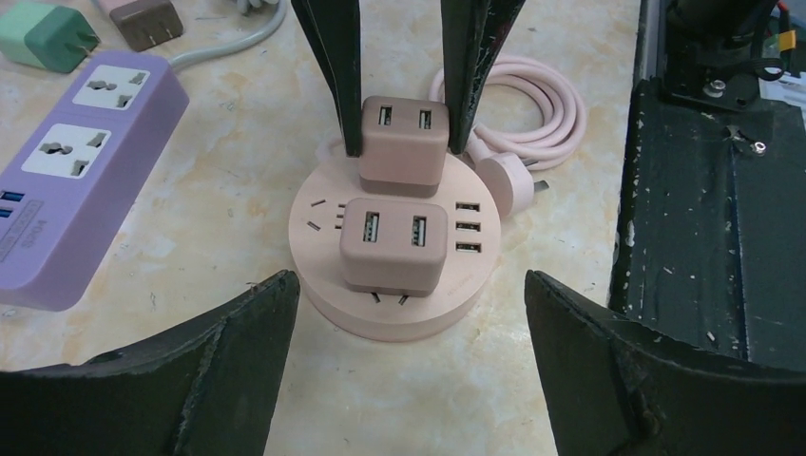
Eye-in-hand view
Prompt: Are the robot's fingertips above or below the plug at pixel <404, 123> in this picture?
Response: The robot's fingertips appear below the plug at pixel <404, 123> in the picture.

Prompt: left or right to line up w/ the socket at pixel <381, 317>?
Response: Looks like left.

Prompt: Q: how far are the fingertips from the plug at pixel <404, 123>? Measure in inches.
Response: 2.8 inches away.

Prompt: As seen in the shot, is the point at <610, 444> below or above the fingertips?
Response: In the shot, the point at <610, 444> is below the fingertips.

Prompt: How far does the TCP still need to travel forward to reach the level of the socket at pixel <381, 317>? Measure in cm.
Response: Something like 0.9 centimeters.

